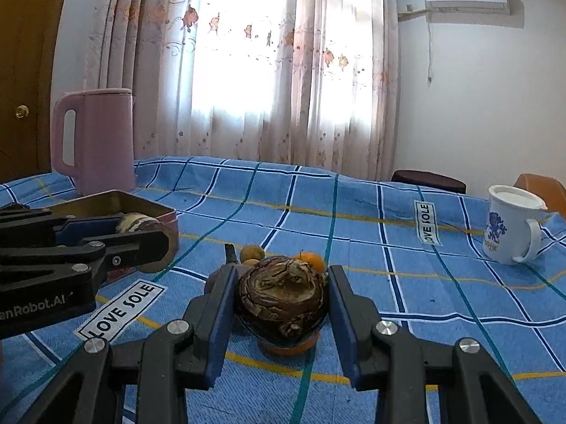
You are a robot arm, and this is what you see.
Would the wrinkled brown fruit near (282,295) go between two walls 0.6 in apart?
No
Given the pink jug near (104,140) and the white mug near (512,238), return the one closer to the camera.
The white mug
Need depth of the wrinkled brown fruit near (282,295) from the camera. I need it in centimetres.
~10 cm
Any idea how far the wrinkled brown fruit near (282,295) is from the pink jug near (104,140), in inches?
~21 in
